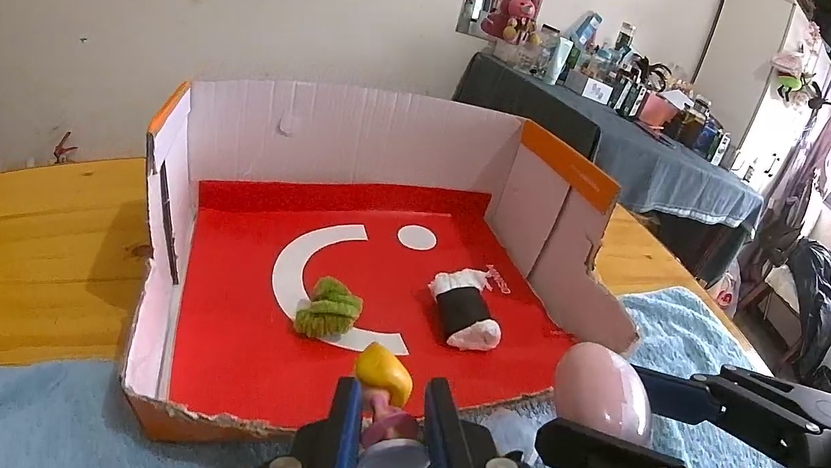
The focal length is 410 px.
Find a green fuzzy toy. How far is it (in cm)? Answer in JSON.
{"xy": [333, 308], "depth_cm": 22.6}
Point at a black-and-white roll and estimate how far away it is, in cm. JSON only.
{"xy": [467, 324], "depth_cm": 24.7}
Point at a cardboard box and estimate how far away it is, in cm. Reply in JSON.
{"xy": [284, 132], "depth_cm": 29.0}
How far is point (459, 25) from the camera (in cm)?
118.9
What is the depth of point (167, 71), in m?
1.020
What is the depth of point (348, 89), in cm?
28.4
